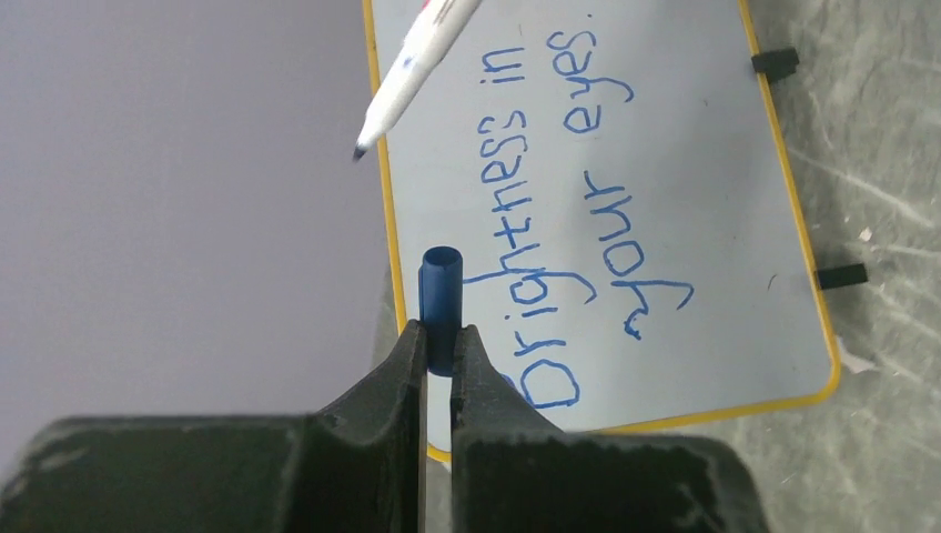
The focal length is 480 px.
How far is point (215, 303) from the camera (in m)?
0.622
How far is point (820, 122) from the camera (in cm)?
33.7
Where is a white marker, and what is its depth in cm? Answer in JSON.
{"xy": [413, 61], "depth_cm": 11.0}
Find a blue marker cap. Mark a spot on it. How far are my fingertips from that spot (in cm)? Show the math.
Where the fingertips would meet: at (449, 326), depth ≈ 14.9 cm
Blue marker cap: at (441, 291), depth ≈ 13.0 cm
Forward = object depth - fingertip depth = 13.0 - 14.9 = -1.9 cm
Right of the fingertips ≈ -0.1 cm
Down from the fingertips ≈ -1.2 cm
Distance = sqrt(forward^2 + right^2 + down^2) = sqrt((-1.9)^2 + (-0.1)^2 + (-1.2)^2) = 2.2 cm
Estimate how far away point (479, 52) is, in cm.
33.1
